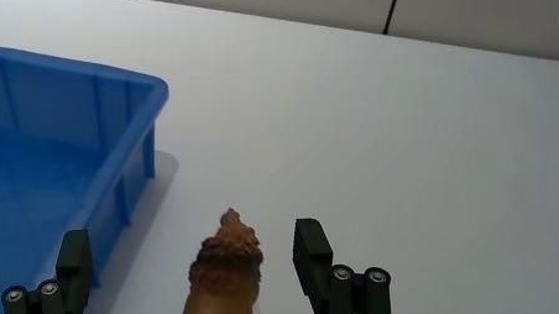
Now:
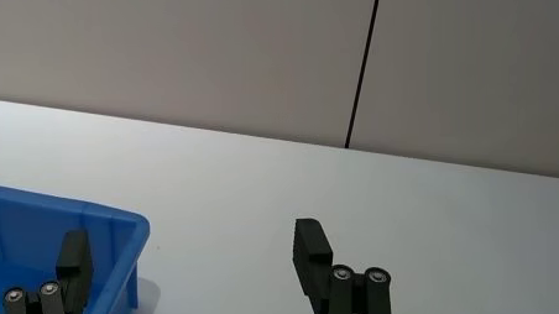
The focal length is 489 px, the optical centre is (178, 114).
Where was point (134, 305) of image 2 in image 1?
[150, 175]
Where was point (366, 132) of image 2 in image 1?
[408, 18]
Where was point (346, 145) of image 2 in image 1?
[385, 30]
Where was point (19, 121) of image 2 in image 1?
[34, 1]
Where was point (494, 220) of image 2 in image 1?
[544, 110]
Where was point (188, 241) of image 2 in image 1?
[210, 119]
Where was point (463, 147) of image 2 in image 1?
[516, 36]
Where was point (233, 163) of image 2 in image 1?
[260, 46]
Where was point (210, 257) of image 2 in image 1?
[233, 134]
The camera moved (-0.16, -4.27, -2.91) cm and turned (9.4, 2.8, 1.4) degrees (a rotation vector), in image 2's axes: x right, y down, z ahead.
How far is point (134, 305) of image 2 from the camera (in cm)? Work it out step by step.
Same point in image 1: (150, 175)
Lens distortion: small
Corrected for the turn = (150, 175) rotated by (-9.4, -2.8, -1.4) degrees = (127, 260)
Parallax in y = 260 − 305 = -45 px
Pixels from centre = 260 − 114 = 146 px
Depth = (focal length × move down − pixels from centre × move ahead) ÷ parallax = (489 × (-4.27) − 146 × (-2.91)) ÷ (-45) = (-2088.03 − (-424.86)) ÷ (-45) = -1663.17 ÷ (-45) = 37.0 cm
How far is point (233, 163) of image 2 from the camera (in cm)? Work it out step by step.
Same point in image 1: (260, 46)
Lens distortion: small
Corrected for the turn = (260, 46) rotated by (-9.4, -2.8, -1.4) degrees = (234, 125)
Parallax in y = 125 − 163 = -38 px
Pixels from centre = 125 − 114 = 11 px
Depth = (focal length × move down − pixels from centre × move ahead) ÷ parallax = (489 × (-4.27) − 11 × (-2.91)) ÷ (-38) = (-2088.03 − (-32.01)) ÷ (-38) = -2056.02 ÷ (-38) = 54.1 cm
